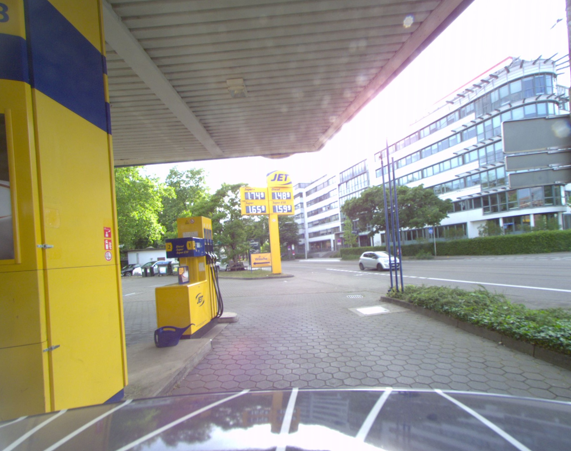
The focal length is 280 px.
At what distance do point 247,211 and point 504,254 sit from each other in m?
23.9

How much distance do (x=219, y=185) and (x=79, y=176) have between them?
84.4ft

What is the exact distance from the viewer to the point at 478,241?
2710cm

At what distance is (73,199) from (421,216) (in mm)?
31714

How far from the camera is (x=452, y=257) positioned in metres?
28.4

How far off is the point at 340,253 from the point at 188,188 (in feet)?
117

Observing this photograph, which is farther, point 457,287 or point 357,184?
point 357,184

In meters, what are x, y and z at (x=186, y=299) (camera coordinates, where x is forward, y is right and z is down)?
(4.58, -1.63, 1.23)

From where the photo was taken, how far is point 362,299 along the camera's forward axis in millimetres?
9729

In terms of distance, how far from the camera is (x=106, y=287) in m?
2.67

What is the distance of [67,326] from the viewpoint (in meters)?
2.19

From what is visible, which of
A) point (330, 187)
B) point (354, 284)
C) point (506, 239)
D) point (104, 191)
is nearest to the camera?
point (104, 191)

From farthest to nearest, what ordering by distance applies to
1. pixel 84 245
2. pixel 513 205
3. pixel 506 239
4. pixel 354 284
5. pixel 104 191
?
pixel 513 205 → pixel 506 239 → pixel 354 284 → pixel 104 191 → pixel 84 245

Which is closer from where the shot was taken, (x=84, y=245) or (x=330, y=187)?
(x=84, y=245)

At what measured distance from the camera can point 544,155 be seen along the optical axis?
20.3 feet

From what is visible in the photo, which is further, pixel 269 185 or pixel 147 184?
pixel 147 184

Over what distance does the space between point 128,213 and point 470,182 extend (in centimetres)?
4388

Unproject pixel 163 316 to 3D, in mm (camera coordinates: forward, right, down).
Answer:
(4564, -2011, 1510)

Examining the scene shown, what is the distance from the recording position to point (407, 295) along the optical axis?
7.70 m

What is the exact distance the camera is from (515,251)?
24.2 meters

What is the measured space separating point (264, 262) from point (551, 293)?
59.7 feet

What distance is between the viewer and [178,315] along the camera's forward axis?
15.0 ft

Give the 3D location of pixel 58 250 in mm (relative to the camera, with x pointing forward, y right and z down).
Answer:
(2216, -1756, 203)
